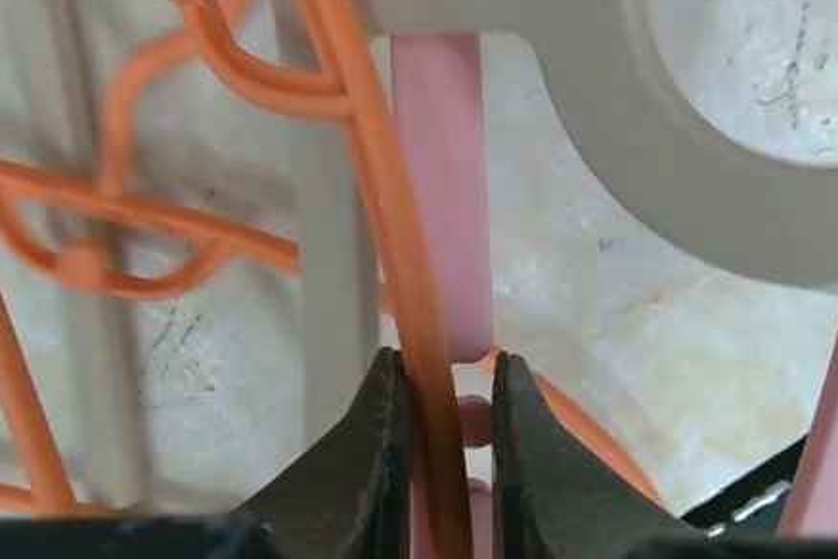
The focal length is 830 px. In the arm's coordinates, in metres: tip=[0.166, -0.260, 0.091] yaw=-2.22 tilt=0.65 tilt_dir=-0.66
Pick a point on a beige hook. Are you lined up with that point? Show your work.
Beige hook: pixel (819, 221)
Spot straight below the gripper: (453, 275)
Offset right in the picture: about 0.045 m
Offset up in the picture: about 0.034 m
Picture right, in the arm's axes = (cos(yaw), sin(yaw)) = (cos(-2.22), sin(-2.22)) = (-0.605, -0.797)
Picture up, in the arm's axes = (-sin(yaw), cos(yaw)) = (0.797, -0.605)
Move = offset right * picture right + offset up * picture up = 0.045 * (-0.605, -0.797) + 0.034 * (0.797, -0.605) = (0.000, -0.056) m
Goal = tip + move = (0.166, -0.260) + (0.000, -0.056) = (0.166, -0.316) m
Length of the move = sqrt(0.000^2 + (-0.056)^2) = 0.056 m
Lined up (within 0.02 m)? 0.056 >= 0.02, so no
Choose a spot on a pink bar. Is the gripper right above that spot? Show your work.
Pink bar: pixel (437, 154)
Spot straight below the gripper: (453, 275)
Offset right in the picture: about -0.003 m
Offset up in the picture: about 0.039 m
Picture right, in the arm's axes = (cos(yaw), sin(yaw)) = (cos(-2.22), sin(-2.22)) = (-0.605, -0.797)
Picture up, in the arm's axes = (-sin(yaw), cos(yaw)) = (0.797, -0.605)
Move = offset right * picture right + offset up * picture up = -0.003 * (-0.605, -0.797) + 0.039 * (0.797, -0.605) = (0.033, -0.021) m
Goal = tip + move = (0.166, -0.260) + (0.033, -0.021) = (0.199, -0.281) m
Length of the move = sqrt(0.033^2 + (-0.021)^2) = 0.039 m
Lined up (within 0.02 m)? 0.039 >= 0.02, so no
